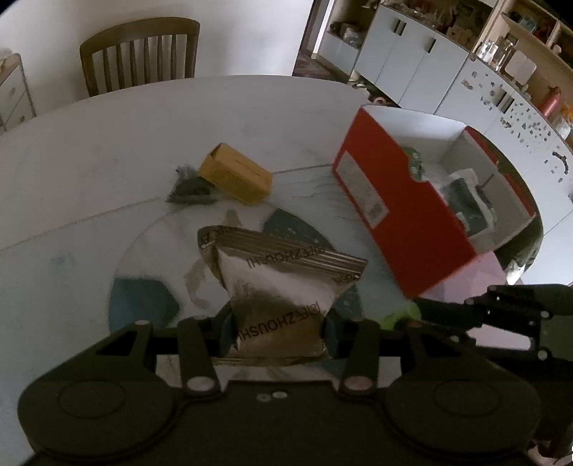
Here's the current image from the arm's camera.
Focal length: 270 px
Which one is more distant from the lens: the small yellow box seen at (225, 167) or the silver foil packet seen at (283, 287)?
small yellow box

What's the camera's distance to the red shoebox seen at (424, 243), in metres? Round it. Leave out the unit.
0.24

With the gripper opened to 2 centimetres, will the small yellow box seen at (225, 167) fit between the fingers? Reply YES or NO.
NO.

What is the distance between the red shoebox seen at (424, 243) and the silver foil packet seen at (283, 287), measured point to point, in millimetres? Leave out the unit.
176

